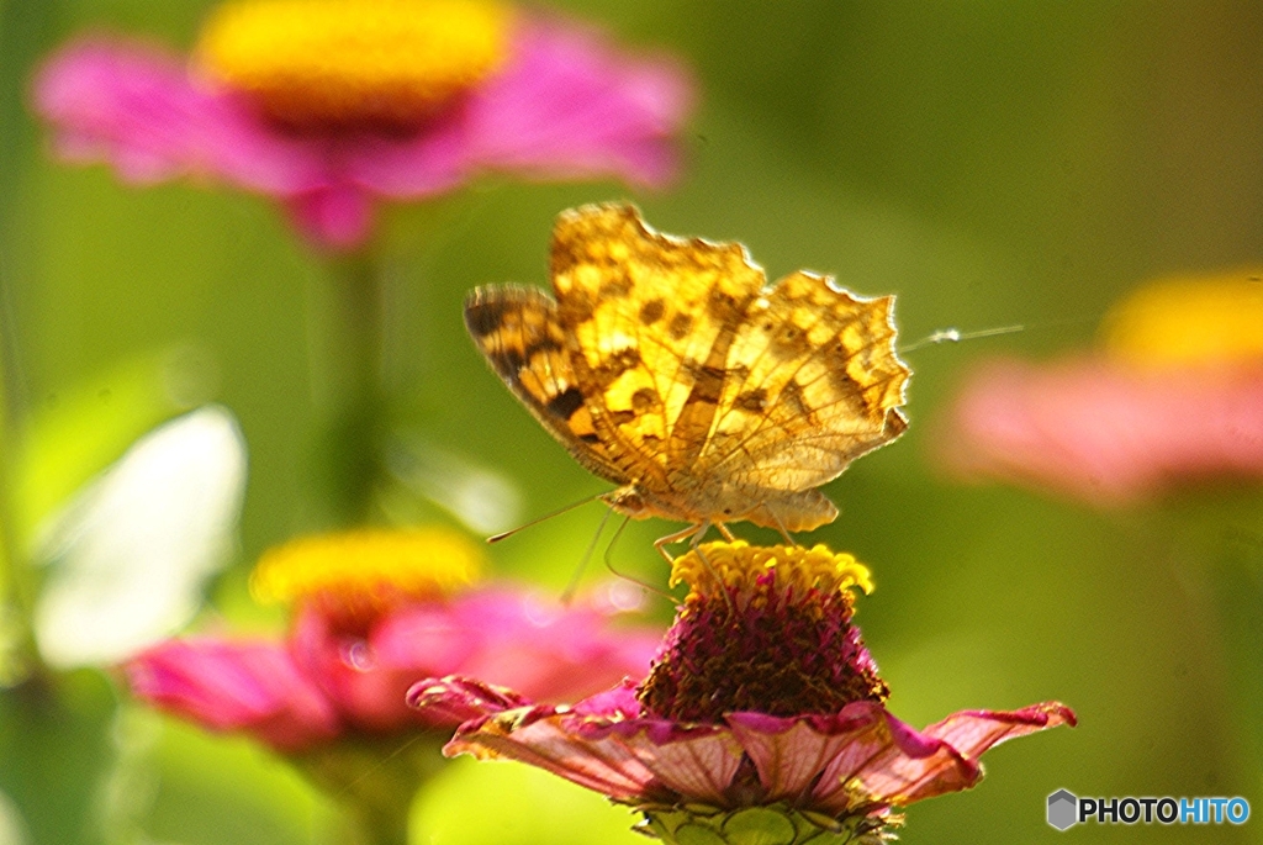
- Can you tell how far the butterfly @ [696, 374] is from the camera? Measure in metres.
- 0.267 metres.
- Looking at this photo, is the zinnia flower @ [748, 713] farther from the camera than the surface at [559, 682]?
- no
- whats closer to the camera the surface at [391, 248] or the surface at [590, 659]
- The surface at [590, 659], it seems.
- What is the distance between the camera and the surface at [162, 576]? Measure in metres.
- Its depth is about 0.312 metres.
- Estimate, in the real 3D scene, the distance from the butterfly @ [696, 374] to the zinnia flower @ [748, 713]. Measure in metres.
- Straight line: 0.047 metres.
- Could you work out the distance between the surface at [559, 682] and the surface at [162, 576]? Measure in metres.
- Approximately 0.048 metres.
